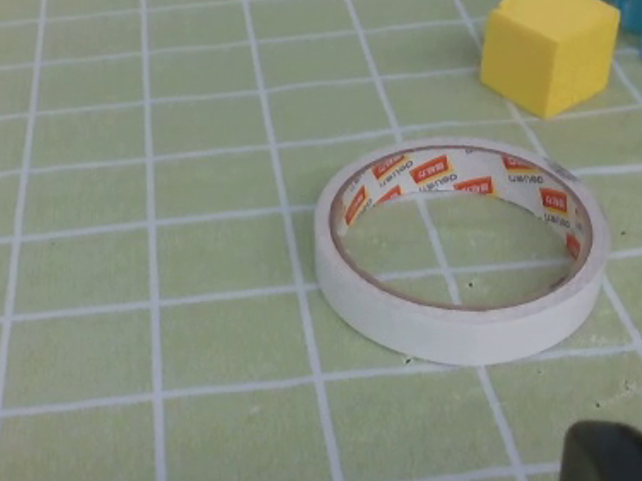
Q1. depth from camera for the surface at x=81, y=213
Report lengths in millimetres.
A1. roughly 382 millimetres

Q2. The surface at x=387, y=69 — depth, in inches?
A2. roughly 18.0 inches

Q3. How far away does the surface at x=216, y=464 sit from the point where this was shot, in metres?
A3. roughly 0.295 metres

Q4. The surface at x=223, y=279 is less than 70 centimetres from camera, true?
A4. yep

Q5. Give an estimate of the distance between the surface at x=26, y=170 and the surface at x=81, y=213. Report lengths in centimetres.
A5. roughly 3.8 centimetres

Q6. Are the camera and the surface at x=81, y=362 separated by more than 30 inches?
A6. nope

